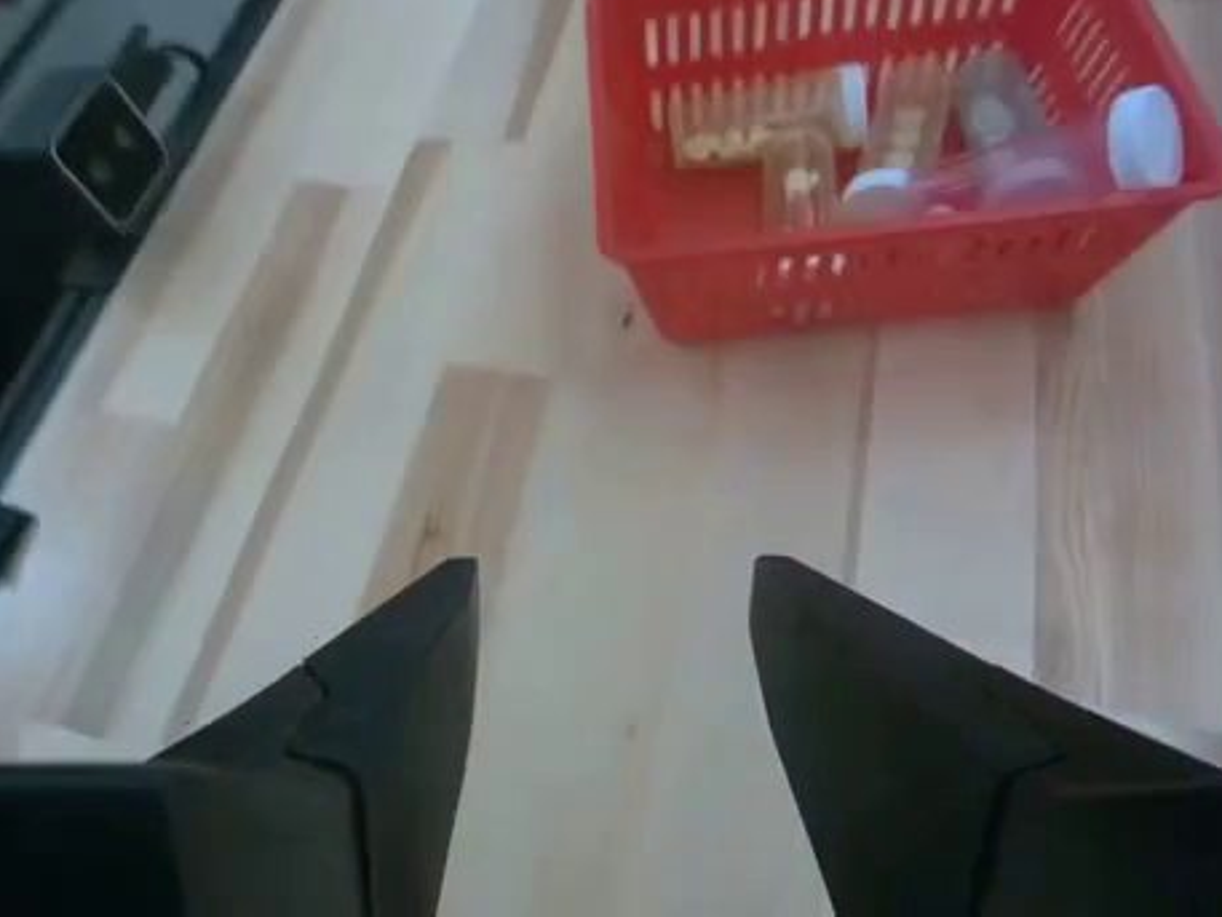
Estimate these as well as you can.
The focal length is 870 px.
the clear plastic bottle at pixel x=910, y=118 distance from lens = 28.6 cm
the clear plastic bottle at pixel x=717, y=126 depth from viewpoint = 30.2 cm
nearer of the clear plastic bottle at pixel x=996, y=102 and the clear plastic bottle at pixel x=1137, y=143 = the clear plastic bottle at pixel x=1137, y=143
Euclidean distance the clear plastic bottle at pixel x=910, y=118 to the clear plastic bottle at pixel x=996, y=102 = 2.8 cm
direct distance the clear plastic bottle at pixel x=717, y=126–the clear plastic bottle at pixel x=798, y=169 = 3.3 cm
